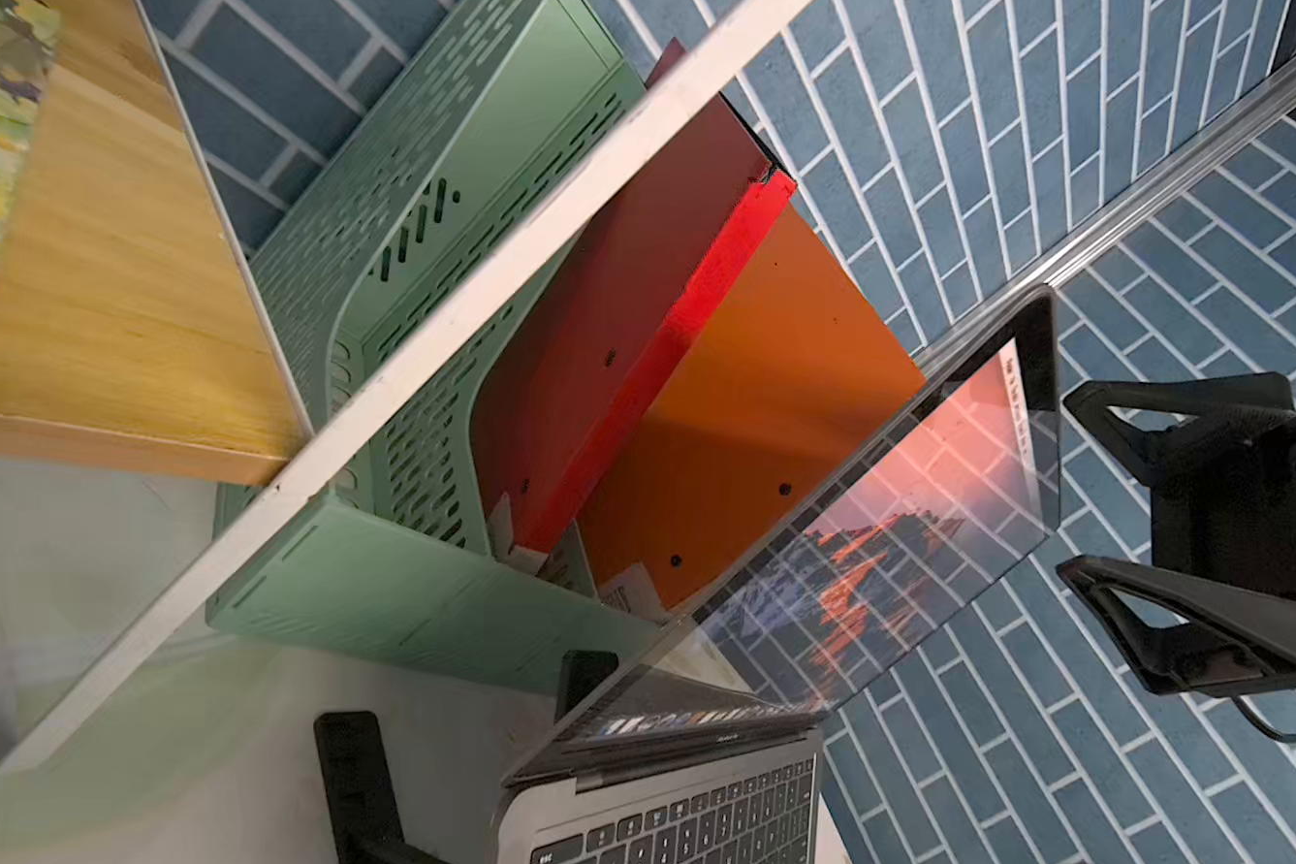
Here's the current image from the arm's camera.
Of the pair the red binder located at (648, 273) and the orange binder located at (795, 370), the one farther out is the orange binder.
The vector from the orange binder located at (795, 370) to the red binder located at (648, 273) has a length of 0.170 m.
